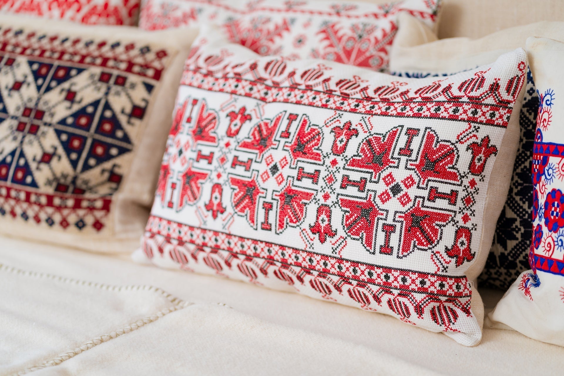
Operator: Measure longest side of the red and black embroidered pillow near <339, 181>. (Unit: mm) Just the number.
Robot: 450
